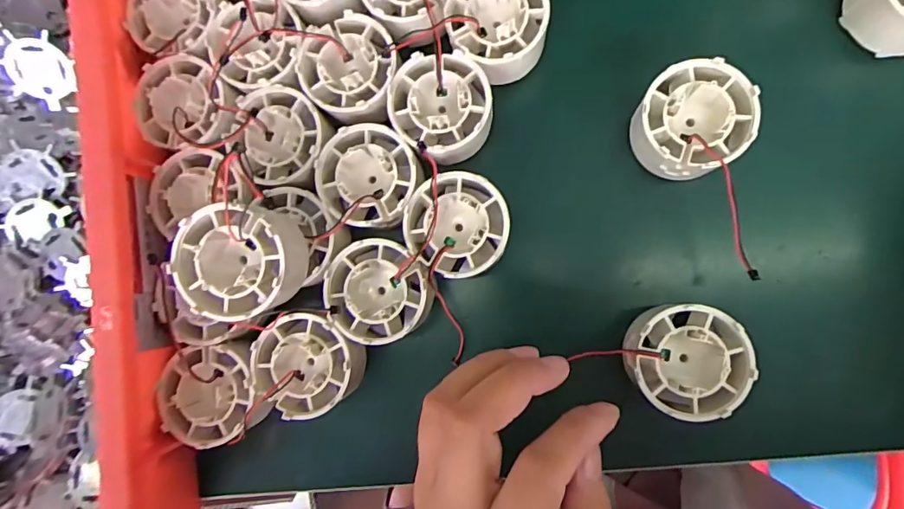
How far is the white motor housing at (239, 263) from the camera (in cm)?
24.1
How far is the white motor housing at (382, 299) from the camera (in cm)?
27.3
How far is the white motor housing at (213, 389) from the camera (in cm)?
27.3
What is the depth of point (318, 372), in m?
0.253
